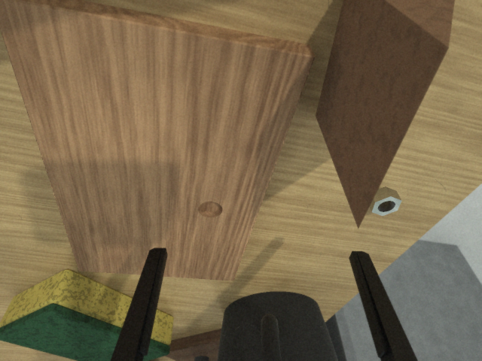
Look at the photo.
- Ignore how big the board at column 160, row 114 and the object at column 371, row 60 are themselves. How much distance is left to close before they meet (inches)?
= 0.3
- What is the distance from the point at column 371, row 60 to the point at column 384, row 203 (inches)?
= 4.0
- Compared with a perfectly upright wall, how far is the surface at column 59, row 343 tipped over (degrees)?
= 90
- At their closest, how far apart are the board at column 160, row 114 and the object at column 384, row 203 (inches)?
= 2.2
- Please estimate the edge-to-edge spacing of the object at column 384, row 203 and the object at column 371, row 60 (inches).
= 1.6
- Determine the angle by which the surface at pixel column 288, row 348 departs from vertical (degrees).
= 5
